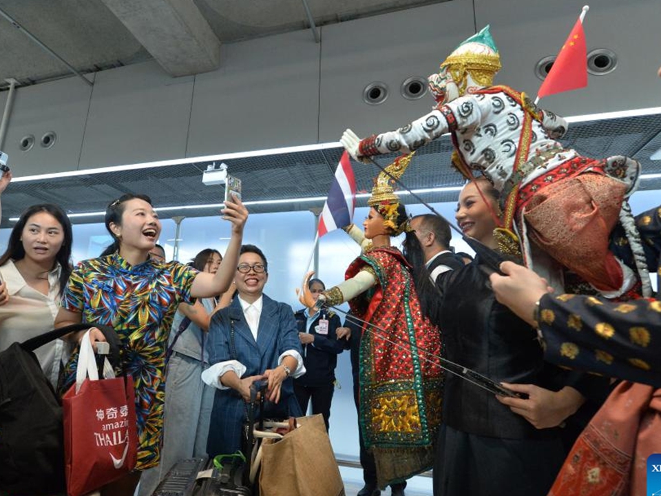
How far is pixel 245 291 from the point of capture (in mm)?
2035

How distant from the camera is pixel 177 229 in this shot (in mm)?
4836

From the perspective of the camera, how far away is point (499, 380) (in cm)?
104

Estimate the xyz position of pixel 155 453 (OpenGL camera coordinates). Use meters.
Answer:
(-0.62, -0.73, -1.40)

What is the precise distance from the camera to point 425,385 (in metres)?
1.55

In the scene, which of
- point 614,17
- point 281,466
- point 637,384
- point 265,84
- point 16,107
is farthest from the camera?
point 16,107

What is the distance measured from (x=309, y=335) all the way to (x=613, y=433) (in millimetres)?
2713

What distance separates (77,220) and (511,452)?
19.4 ft

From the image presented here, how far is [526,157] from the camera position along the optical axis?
1.12 meters

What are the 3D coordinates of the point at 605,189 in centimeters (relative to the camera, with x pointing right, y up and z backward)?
(60, 13, -95)

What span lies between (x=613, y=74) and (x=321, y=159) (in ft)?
7.00

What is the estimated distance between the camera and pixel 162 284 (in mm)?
1483

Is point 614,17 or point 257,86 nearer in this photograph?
point 614,17

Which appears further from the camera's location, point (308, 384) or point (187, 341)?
point (308, 384)

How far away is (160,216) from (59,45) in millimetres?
2049

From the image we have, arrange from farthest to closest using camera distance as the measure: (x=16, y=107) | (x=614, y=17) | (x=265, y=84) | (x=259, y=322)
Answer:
(x=16, y=107)
(x=265, y=84)
(x=614, y=17)
(x=259, y=322)

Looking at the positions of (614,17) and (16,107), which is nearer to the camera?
(614,17)

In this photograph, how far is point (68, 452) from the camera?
1.03 meters

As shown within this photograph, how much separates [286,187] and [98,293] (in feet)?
9.28

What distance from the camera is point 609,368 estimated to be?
0.60 metres

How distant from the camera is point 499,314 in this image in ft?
3.43

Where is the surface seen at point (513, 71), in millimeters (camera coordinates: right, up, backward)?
(1325, 1282, -3103)

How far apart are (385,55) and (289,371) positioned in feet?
8.94
